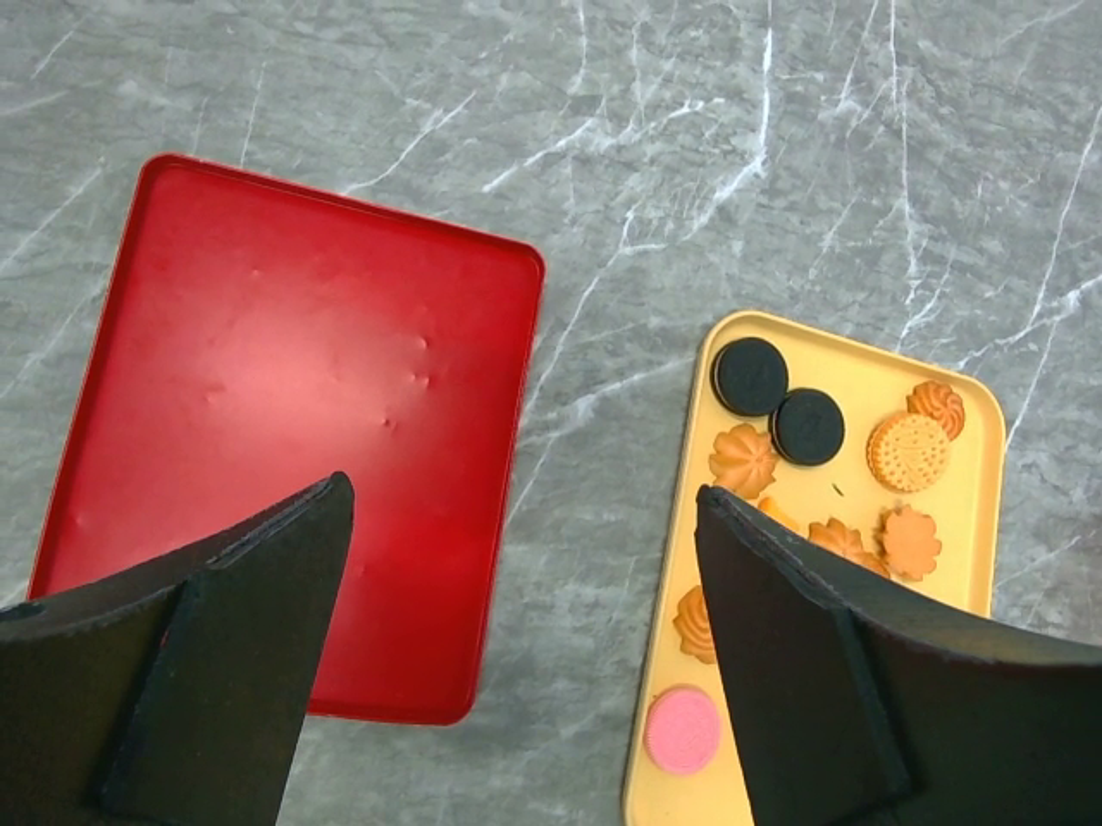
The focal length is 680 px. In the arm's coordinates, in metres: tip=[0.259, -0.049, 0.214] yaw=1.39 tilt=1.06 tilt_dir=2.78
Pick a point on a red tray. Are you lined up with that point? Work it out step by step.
Red tray: at (297, 334)
Where the gripper would land if lowered vertically: (419, 507)
Gap right in the picture: about -0.064 m
Gap up in the picture: about 0.084 m
Picture right, in the arm's axes = (cos(yaw), sin(yaw)) = (cos(1.39), sin(1.39)) = (0.180, 0.984)
Picture up, in the arm's axes = (-sin(yaw), cos(yaw)) = (-0.984, 0.180)
Move = gap right * picture right + gap up * picture up = -0.064 * (0.180, 0.984) + 0.084 * (-0.984, 0.180) = (-0.094, -0.048) m
Target = tip + move = (0.259, -0.049) + (-0.094, -0.048) = (0.165, -0.097) m
Length of the move = sqrt((-0.094)^2 + (-0.048)^2) = 0.106 m
Lined up (within 0.02 m)? 0.106 >= 0.02, so no
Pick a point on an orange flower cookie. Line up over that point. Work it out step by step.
Orange flower cookie: at (744, 460)
Where the gripper would land if lowered vertically: (419, 507)
Gap right in the picture: about 0.178 m
Gap up in the picture: about 0.029 m
Picture right, in the arm's axes = (cos(yaw), sin(yaw)) = (cos(1.39), sin(1.39)) = (0.180, 0.984)
Picture up, in the arm's axes = (-sin(yaw), cos(yaw)) = (-0.984, 0.180)
Move = gap right * picture right + gap up * picture up = 0.178 * (0.180, 0.984) + 0.029 * (-0.984, 0.180) = (0.004, 0.180) m
Target = tip + move = (0.259, -0.049) + (0.004, 0.180) = (0.263, 0.131) m
Length of the move = sqrt(0.004^2 + 0.180^2) = 0.180 m
Lined up before the move (within 0.02 m)? 0.180 >= 0.02, so no
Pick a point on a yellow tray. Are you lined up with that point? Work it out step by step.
Yellow tray: at (870, 379)
Where the gripper would land if lowered vertically: (419, 507)
Gap right in the picture: about 0.273 m
Gap up in the picture: about 0.084 m
Picture right, in the arm's axes = (cos(yaw), sin(yaw)) = (cos(1.39), sin(1.39)) = (0.180, 0.984)
Picture up, in the arm's axes = (-sin(yaw), cos(yaw)) = (-0.984, 0.180)
Move = gap right * picture right + gap up * picture up = 0.273 * (0.180, 0.984) + 0.084 * (-0.984, 0.180) = (-0.034, 0.284) m
Target = tip + move = (0.259, -0.049) + (-0.034, 0.284) = (0.225, 0.235) m
Length of the move = sqrt((-0.034)^2 + 0.284^2) = 0.286 m
Lined up (within 0.02 m)? 0.286 >= 0.02, so no
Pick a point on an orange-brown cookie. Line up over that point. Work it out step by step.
Orange-brown cookie: at (908, 446)
Where the gripper would land if lowered vertically: (419, 507)
Gap right in the picture: about 0.285 m
Gap up in the picture: about 0.040 m
Picture right, in the arm's axes = (cos(yaw), sin(yaw)) = (cos(1.39), sin(1.39)) = (0.180, 0.984)
Picture up, in the arm's axes = (-sin(yaw), cos(yaw)) = (-0.984, 0.180)
Move = gap right * picture right + gap up * picture up = 0.285 * (0.180, 0.984) + 0.040 * (-0.984, 0.180) = (0.012, 0.288) m
Target = tip + move = (0.259, -0.049) + (0.012, 0.288) = (0.271, 0.239) m
Length of the move = sqrt(0.012^2 + 0.288^2) = 0.288 m
Lined up before the move (within 0.02 m)? 0.288 >= 0.02, so no
